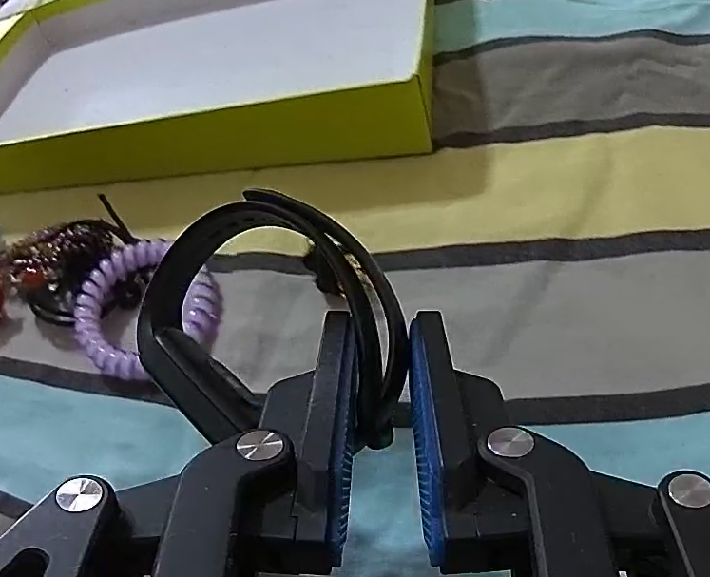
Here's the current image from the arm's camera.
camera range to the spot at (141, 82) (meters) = 0.281
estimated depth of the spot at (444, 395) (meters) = 0.092
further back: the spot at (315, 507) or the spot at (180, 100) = spot at (180, 100)
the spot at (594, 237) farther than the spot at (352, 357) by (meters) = 0.057
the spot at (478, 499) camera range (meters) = 0.074
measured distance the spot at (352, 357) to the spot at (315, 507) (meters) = 0.042
